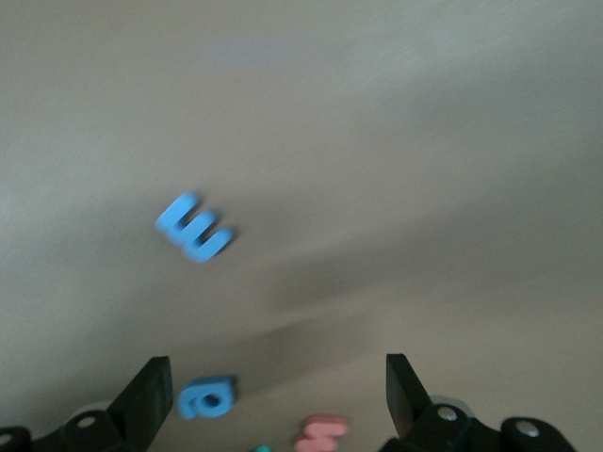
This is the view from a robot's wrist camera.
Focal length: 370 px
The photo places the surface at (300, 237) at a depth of 0.21 metres.
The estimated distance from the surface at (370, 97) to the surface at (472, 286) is 0.13 metres.
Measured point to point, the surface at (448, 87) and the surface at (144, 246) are 0.19 metres apart.
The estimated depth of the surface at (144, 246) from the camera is 0.21 metres.
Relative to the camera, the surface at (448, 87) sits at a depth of 0.20 metres.
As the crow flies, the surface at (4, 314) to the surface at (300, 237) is 0.18 metres.
